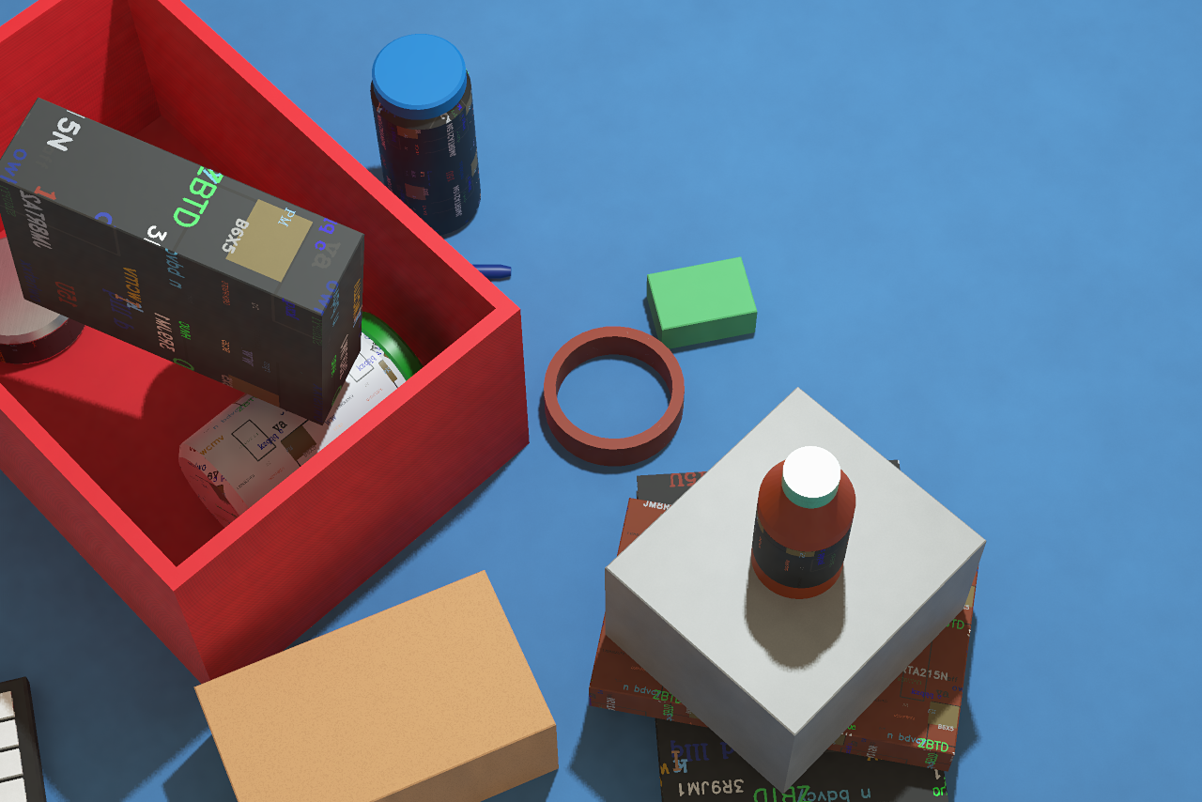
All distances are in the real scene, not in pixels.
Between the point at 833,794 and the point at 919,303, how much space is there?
36.1 cm

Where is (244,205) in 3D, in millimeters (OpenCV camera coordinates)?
(-195, -107, 1246)

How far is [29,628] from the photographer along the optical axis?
4.677 feet

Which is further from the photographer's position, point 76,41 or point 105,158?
point 76,41

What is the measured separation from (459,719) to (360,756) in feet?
0.198

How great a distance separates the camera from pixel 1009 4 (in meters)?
1.658

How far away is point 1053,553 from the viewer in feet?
4.750

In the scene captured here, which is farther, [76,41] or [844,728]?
[76,41]

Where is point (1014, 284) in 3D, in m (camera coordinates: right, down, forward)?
(0.280, -0.079, 1.544)

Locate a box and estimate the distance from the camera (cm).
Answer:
[389, 709], 131.9 cm

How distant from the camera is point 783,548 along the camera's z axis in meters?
1.219

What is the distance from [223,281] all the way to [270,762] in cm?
28.0

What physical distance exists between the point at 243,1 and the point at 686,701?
25.59 inches

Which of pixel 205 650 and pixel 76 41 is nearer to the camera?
pixel 205 650

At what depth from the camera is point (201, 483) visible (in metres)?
1.412

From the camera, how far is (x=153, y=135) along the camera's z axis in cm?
160.1

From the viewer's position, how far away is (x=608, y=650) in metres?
1.360

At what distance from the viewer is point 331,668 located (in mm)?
1331
